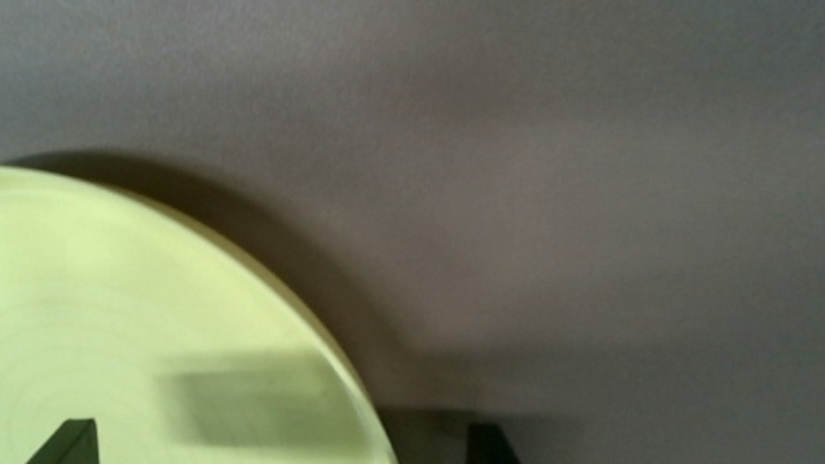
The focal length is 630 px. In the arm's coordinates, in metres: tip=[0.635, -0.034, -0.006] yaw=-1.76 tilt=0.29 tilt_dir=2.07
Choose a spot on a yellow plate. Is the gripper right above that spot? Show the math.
Yellow plate: pixel (54, 372)
Going straight down, the gripper lands at: (289, 438)
Gap right in the picture ≈ -0.062 m
Gap up in the picture ≈ 0.016 m
Picture right, in the arm's axes = (cos(yaw), sin(yaw)) = (cos(-1.76), sin(-1.76)) = (-0.188, -0.982)
Picture up, in the arm's axes = (-sin(yaw), cos(yaw)) = (0.982, -0.188)
Move = gap right · picture right + gap up · picture up = -0.062 · (-0.188, -0.982) + 0.016 · (0.982, -0.188) = (0.027, 0.058) m
Goal = tip + move = (0.635, -0.034) + (0.027, 0.058) = (0.662, 0.024) m
Distance to move = √(0.027² + 0.058²) = 0.064 m
Lined up (within 0.02 m)? 0.064 ≥ 0.02, so no
